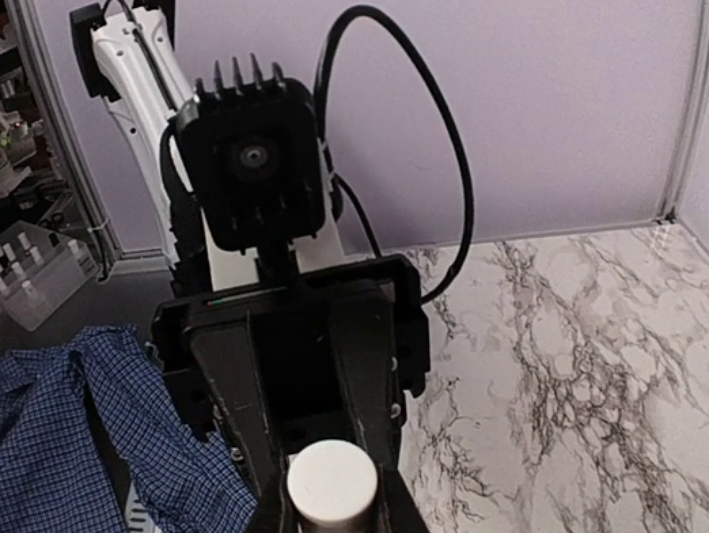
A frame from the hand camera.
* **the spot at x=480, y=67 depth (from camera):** 608 mm.
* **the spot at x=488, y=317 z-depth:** 583 mm.
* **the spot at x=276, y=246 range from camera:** 159 mm.
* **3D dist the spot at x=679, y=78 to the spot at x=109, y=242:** 1017 mm.
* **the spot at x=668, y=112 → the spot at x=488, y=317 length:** 501 mm.
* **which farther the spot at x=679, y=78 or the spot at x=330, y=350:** The spot at x=679, y=78.
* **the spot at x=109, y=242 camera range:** 728 mm.
